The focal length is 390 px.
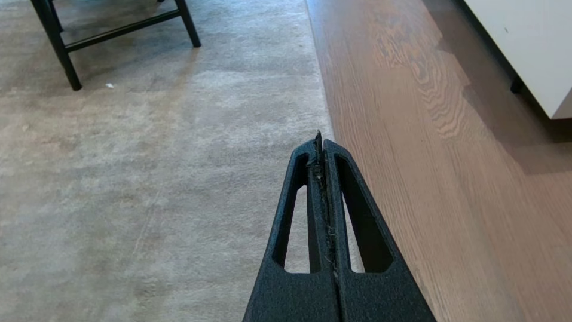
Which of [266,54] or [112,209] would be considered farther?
[266,54]

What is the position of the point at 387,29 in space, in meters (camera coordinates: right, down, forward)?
(0.345, -0.445, 1.330)

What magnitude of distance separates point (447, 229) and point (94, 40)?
3.584 feet

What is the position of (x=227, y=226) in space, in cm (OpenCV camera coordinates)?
(-13.1, 14.7, 86.6)

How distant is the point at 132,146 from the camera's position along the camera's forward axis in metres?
1.037

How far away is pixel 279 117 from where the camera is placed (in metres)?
1.077

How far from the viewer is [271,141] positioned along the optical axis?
1.023 meters

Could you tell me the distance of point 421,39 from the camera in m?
1.285

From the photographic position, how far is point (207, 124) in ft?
3.529

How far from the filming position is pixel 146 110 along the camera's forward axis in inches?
44.31

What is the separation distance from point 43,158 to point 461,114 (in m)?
1.128

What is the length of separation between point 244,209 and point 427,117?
551 mm

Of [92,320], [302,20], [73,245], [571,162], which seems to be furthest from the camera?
[302,20]

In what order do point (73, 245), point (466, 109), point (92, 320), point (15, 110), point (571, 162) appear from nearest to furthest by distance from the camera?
point (92, 320), point (73, 245), point (571, 162), point (466, 109), point (15, 110)

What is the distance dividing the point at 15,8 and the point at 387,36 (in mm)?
1468

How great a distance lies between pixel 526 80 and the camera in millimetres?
953

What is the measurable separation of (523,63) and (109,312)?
1102mm

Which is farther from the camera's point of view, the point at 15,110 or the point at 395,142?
the point at 15,110

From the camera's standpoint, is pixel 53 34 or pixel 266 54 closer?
pixel 53 34

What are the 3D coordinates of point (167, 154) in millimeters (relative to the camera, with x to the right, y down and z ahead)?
(-308, -16, 1012)

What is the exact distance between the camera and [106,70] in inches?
49.80

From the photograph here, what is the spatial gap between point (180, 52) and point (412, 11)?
0.831 m

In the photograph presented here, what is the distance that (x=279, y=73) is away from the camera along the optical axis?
1202 millimetres
